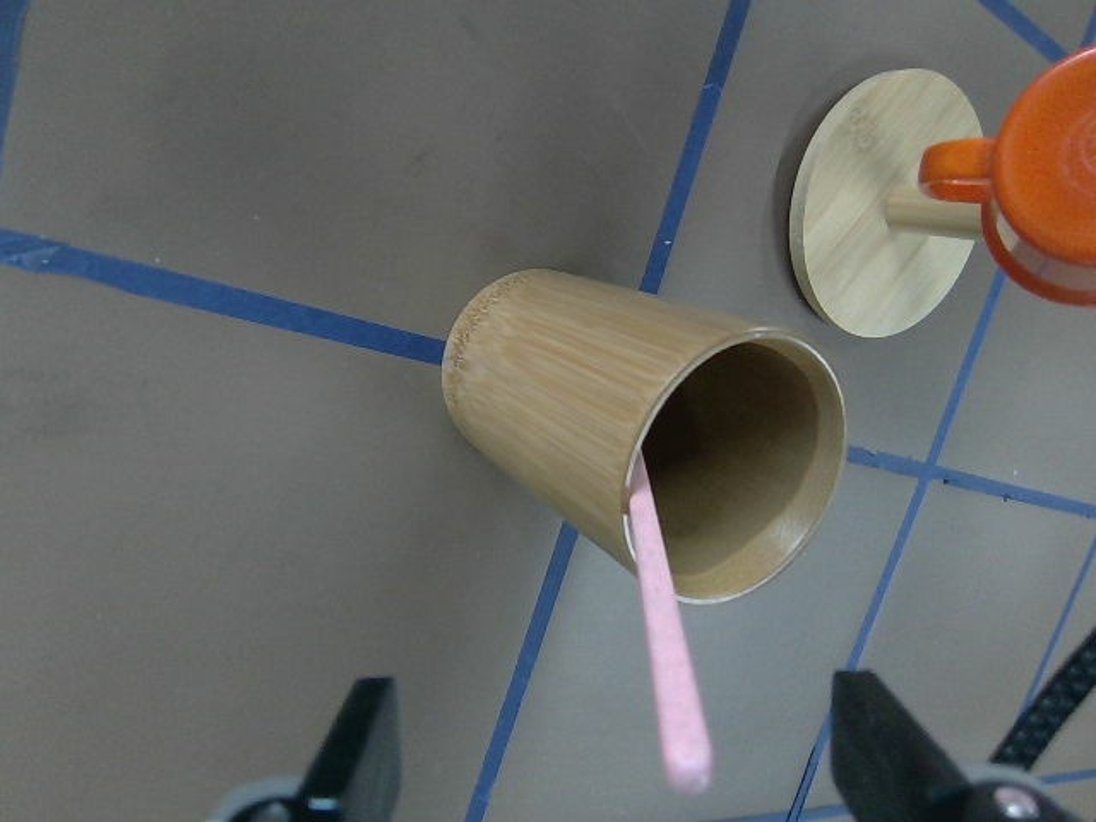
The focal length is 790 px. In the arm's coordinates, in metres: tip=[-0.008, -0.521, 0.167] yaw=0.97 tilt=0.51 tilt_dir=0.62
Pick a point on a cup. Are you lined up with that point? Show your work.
Cup: pixel (569, 372)
Where the gripper would land: (376, 465)
Offset right in the image ≈ 0.036 m
Offset up in the image ≈ 0.049 m
Image right, in the arm's axes = (cos(yaw), sin(yaw)) = (cos(0.97), sin(0.97)) = (0.565, 0.825)
Image up, in the arm's axes = (-sin(yaw), cos(yaw)) = (-0.825, 0.565)
Move = offset right × image right + offset up × image up = 0.036 × (0.565, 0.825) + 0.049 × (-0.825, 0.565) = (-0.020, 0.057) m
New position = tip + move = (-0.008, -0.521) + (-0.020, 0.057) = (-0.028, -0.464) m
Length of the move = √((-0.020)² + 0.057²) = 0.060 m
Lined up (within 0.02 m)? 0.060 ≥ 0.02, so no
